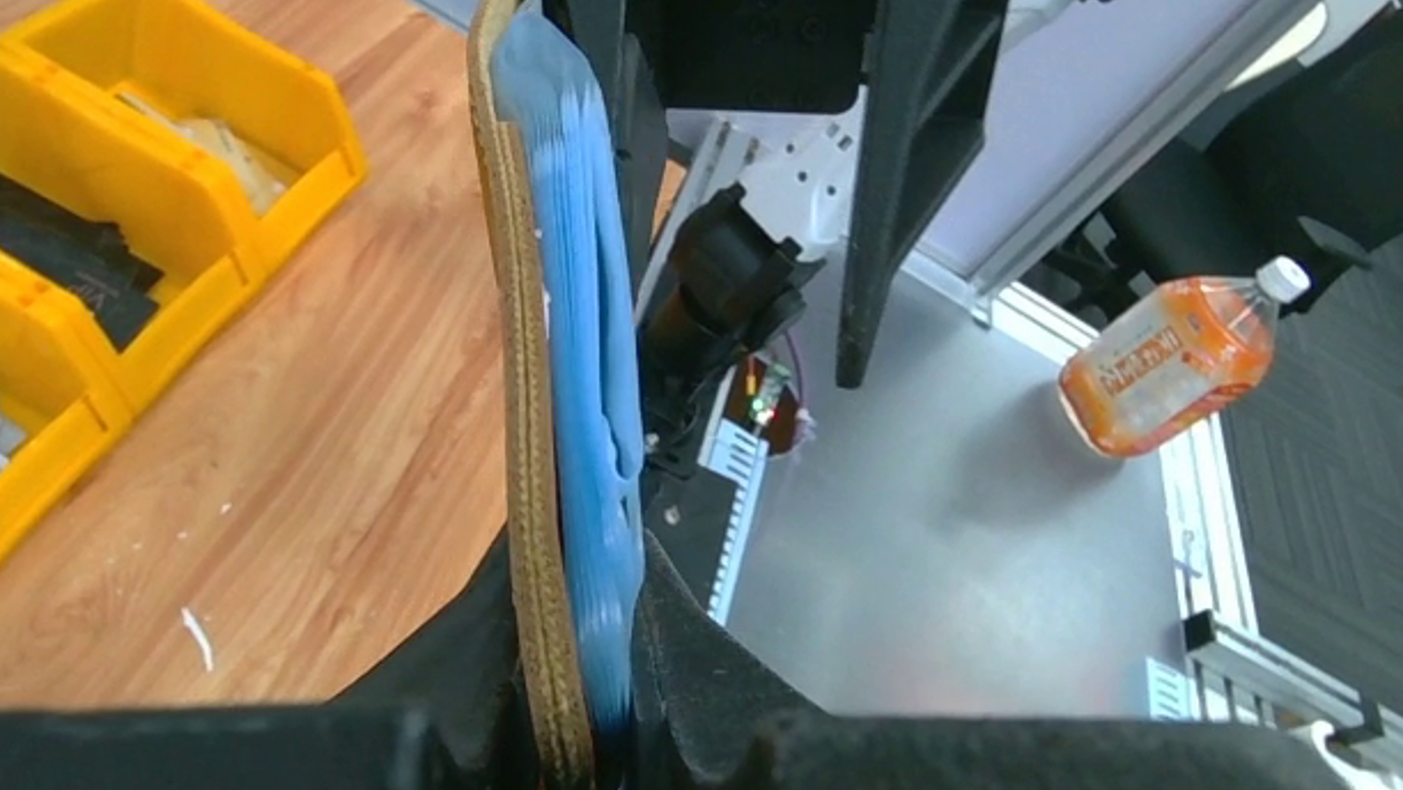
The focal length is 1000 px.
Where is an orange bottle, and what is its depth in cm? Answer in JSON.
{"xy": [1179, 354], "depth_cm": 77.7}
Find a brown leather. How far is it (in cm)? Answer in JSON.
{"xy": [549, 664], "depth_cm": 8.7}
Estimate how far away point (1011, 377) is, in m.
0.878
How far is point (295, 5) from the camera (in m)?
0.756
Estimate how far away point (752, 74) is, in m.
0.205
